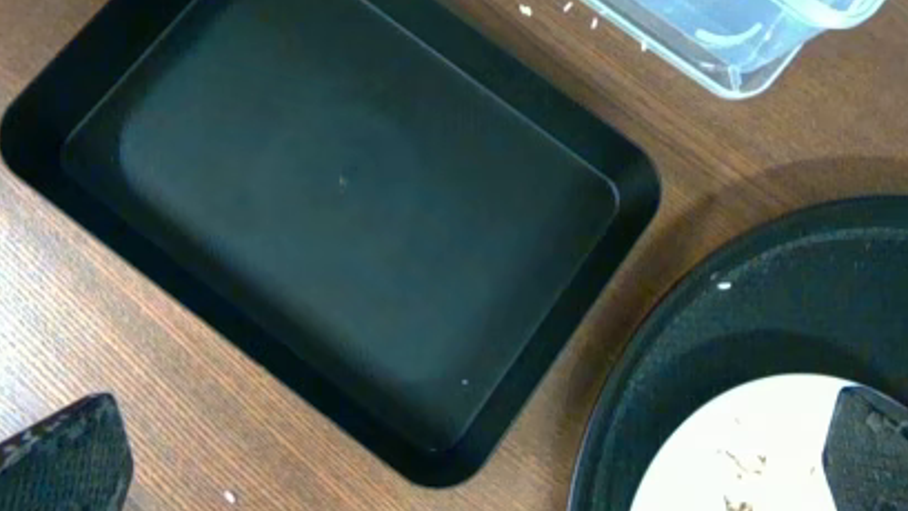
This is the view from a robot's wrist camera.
Give me the longest visible dimension of the shallow black tray @ (x=380, y=205). Give it in millimeters.
279 mm.
Exceeds 300 mm in width: the shallow black tray @ (x=380, y=205)? Yes or no?
No.
Please report the distance between the lens and the shallow black tray @ (x=380, y=205). Give it in millimeters.
374 mm.
